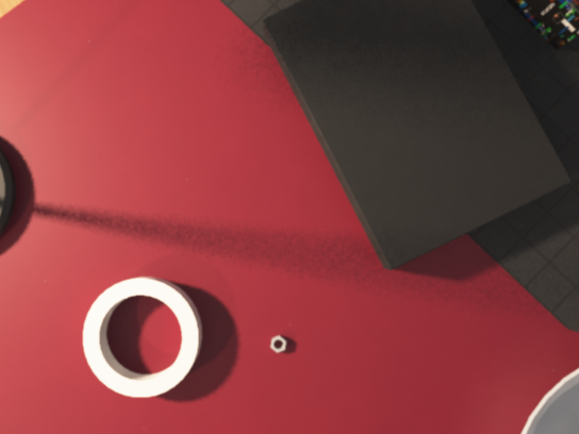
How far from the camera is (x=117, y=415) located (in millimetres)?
566

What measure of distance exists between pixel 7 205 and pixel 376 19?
0.375 metres

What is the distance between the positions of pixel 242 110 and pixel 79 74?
0.532 ft

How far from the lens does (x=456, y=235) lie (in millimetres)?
528

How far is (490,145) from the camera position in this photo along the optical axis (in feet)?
1.739

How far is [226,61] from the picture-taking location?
0.576 m

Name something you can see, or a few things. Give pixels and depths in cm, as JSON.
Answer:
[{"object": "box", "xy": [413, 103], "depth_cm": 53.1}]

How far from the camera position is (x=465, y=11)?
533 millimetres

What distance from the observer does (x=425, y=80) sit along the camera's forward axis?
53.2 cm

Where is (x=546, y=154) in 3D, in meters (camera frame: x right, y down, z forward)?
(0.214, -0.052, 0.530)

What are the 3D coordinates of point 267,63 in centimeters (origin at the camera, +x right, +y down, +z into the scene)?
(-2.1, -14.5, 57.6)

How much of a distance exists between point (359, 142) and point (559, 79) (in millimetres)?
200

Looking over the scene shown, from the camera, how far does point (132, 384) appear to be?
543 mm

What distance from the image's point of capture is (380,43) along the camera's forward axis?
533 millimetres
